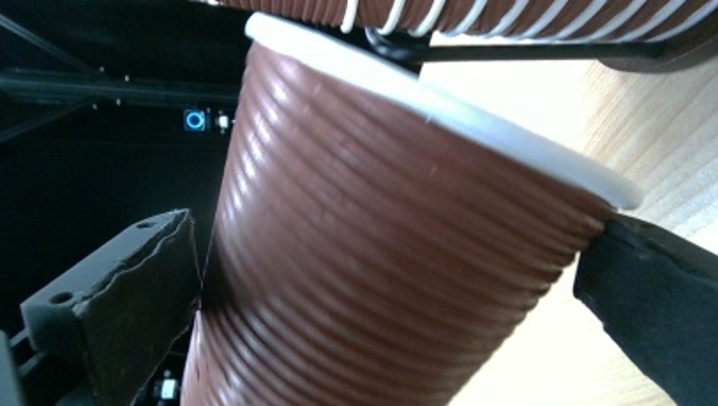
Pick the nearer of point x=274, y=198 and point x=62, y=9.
point x=274, y=198

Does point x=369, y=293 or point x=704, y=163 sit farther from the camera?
point x=704, y=163

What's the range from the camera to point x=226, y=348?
approximately 0.084 meters

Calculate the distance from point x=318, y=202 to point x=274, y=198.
approximately 0.010 meters

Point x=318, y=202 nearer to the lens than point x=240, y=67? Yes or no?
yes

